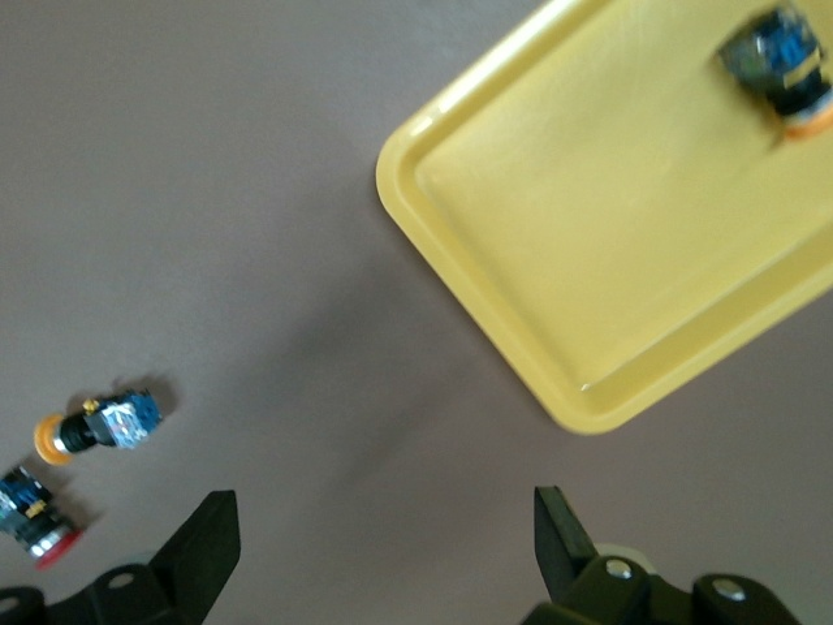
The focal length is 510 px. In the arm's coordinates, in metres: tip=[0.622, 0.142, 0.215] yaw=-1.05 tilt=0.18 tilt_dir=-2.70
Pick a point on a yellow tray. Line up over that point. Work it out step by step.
Yellow tray: pixel (620, 215)
Spot straight below the gripper: (406, 308)
Error right in the image ≈ 0.151 m
Error up in the image ≈ 0.067 m
Image right, in the arm's axes = (cos(yaw), sin(yaw)) = (cos(-1.05), sin(-1.05)) = (0.498, -0.867)
Image up, in the arm's axes = (-sin(yaw), cos(yaw)) = (0.867, 0.498)
Move = error right × image right + error up × image up = 0.151 × (0.498, -0.867) + 0.067 × (0.867, 0.498) = (0.133, -0.098) m
New position = tip + move = (0.622, 0.142) + (0.133, -0.098) = (0.755, 0.044) m
Length of the move = √(0.133² + (-0.098)²) = 0.165 m
Lined up already (within 0.02 m)? 0.165 ≥ 0.02, so no
